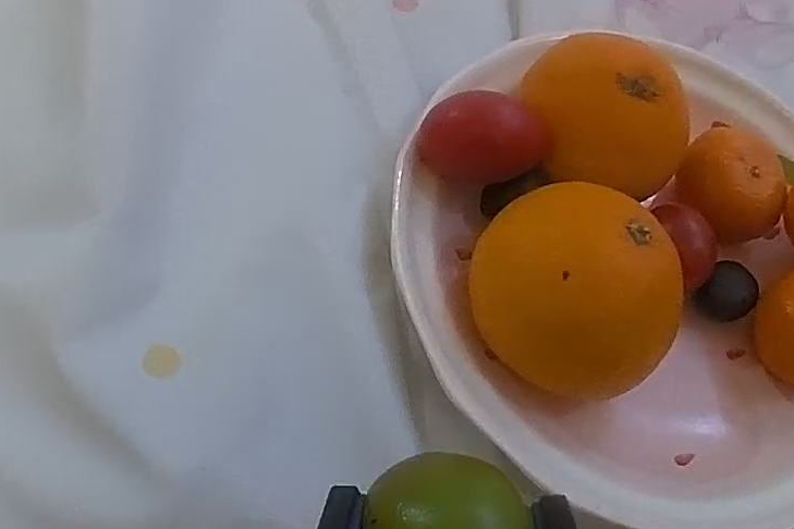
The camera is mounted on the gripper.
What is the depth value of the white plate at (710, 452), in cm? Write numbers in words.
twenty-one centimetres
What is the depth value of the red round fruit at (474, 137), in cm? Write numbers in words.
twenty centimetres
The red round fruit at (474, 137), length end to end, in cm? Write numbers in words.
four centimetres
